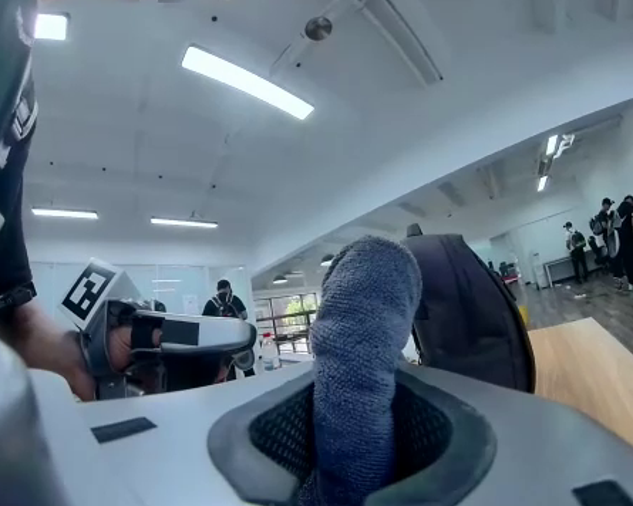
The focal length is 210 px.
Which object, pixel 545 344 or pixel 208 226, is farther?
pixel 208 226

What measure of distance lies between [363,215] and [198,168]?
3113 mm

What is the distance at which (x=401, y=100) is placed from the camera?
2429 mm

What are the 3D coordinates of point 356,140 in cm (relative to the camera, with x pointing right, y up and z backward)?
(56.8, 175.1, -305.2)

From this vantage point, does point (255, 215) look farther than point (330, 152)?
Yes

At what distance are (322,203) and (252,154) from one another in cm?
152.2

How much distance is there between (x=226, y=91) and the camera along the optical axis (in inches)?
93.47

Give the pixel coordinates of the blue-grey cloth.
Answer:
[364, 319]

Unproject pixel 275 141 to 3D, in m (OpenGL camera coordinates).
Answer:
(-0.724, 1.834, -3.370)

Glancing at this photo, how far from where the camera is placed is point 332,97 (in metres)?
2.577

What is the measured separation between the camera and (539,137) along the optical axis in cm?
129.7

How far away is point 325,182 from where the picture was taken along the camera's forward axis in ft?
11.742

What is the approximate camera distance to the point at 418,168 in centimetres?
232.4

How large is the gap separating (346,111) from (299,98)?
4.488 ft

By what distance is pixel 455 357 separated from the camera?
0.280 meters

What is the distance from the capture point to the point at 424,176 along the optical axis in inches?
88.93

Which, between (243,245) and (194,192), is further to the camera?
(243,245)

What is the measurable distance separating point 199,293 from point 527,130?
244.66 inches
